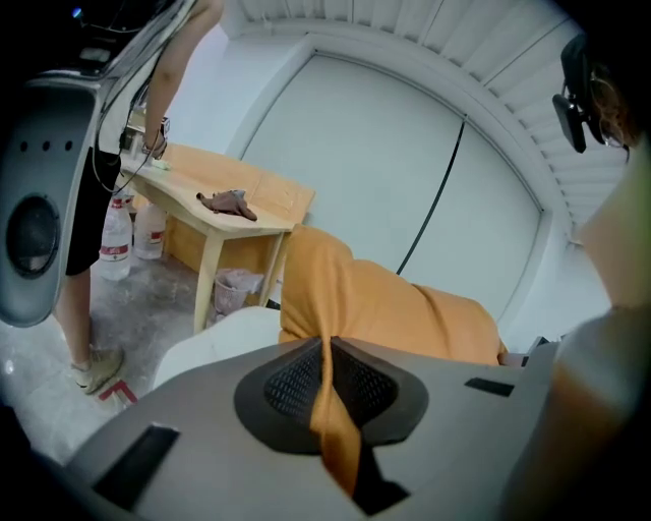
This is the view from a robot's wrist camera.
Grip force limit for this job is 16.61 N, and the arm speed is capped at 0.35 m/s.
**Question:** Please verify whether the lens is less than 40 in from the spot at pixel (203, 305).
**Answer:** yes

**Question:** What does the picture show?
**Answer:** A fisheye view of a white room with a wooden table, an orange fabric item in front of large white doors, and people partly visible at the sides.

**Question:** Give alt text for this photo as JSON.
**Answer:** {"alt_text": "Wide-angle view from a grey robot or gripper of orange fabric, a wooden table and white doors in a bright room"}

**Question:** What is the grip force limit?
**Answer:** The grip force limit is 16.61 N.

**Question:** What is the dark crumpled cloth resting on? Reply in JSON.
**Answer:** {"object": "dark crumpled cloth", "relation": "on", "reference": "wooden table"}

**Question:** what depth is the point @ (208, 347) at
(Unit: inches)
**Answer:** 13.1

